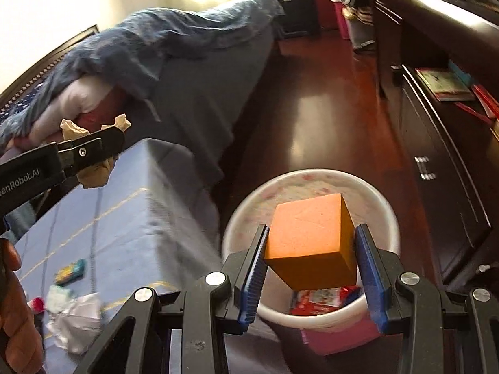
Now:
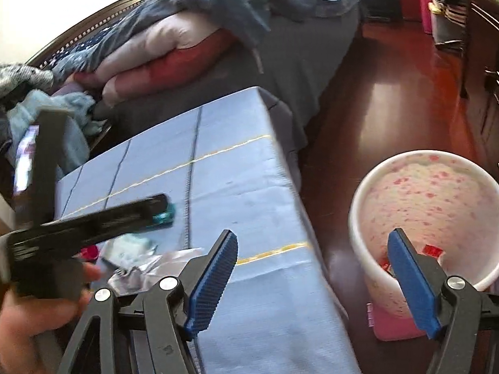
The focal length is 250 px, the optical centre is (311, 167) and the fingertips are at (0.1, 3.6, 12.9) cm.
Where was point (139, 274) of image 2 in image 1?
[63, 317]
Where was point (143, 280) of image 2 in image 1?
[65, 320]
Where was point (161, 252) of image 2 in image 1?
[77, 298]
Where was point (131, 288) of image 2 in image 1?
[58, 329]
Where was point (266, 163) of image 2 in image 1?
[142, 214]
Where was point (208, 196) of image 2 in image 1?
[105, 249]
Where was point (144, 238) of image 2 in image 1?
[68, 289]
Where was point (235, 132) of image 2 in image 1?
[124, 189]
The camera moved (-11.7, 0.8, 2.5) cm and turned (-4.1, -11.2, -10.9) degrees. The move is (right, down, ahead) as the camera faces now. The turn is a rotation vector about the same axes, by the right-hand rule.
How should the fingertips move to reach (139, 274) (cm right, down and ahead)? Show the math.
In image 1: (63, 317)
Lens distortion: too large to triangulate
Depth by eye ≈ 16.2 cm
Right of the camera ≈ -14.7 cm
Down from the camera ≈ 9.2 cm
From the fingertips = (right, down, depth) - fingertips = (-14.7, 9.2, 16.2) - (0.1, 3.6, 12.9) = (-14.8, 5.6, 3.3) cm
Between the fingers? no
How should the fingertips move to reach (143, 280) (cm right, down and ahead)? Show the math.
In image 1: (65, 320)
Lens distortion: too large to triangulate
Depth by eye ≈ 15.9 cm
Right of the camera ≈ -14.1 cm
Down from the camera ≈ 9.5 cm
From the fingertips = (right, down, depth) - fingertips = (-14.1, 9.5, 15.9) - (0.1, 3.6, 12.9) = (-14.2, 5.9, 3.0) cm
Between the fingers? no
